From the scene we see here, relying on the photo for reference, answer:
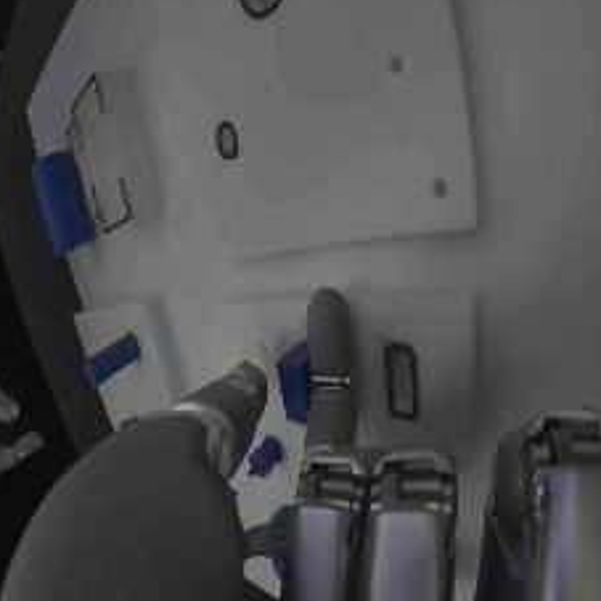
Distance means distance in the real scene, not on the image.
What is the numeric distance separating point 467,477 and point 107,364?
0.704 feet

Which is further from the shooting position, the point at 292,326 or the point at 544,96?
the point at 292,326

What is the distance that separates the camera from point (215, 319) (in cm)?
18.1

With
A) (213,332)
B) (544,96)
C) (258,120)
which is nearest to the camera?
(544,96)

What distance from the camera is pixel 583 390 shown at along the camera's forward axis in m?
0.094

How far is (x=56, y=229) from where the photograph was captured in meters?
0.231

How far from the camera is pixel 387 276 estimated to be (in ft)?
0.423

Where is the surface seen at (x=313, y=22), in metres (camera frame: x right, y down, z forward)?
(0.005, -0.073, 0.109)

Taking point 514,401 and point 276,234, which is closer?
point 514,401

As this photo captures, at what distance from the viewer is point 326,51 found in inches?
4.33

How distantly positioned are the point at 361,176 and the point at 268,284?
0.065 meters

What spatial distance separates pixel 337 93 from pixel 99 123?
0.138 meters

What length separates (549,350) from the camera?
0.100 m

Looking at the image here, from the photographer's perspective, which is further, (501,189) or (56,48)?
(56,48)

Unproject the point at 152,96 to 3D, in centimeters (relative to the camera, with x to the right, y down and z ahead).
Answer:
(-7.4, -8.9, 17.5)

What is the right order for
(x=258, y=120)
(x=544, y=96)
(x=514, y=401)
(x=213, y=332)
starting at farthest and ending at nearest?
(x=213, y=332)
(x=258, y=120)
(x=514, y=401)
(x=544, y=96)

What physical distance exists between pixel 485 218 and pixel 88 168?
0.218 m

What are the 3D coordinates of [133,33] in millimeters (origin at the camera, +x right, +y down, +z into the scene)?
(-85, -121, 171)

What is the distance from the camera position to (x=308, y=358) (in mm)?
136

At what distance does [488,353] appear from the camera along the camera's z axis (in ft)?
0.370

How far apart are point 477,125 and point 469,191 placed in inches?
0.68

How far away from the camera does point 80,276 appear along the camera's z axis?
0.982 feet

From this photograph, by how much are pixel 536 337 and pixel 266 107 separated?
0.110 metres
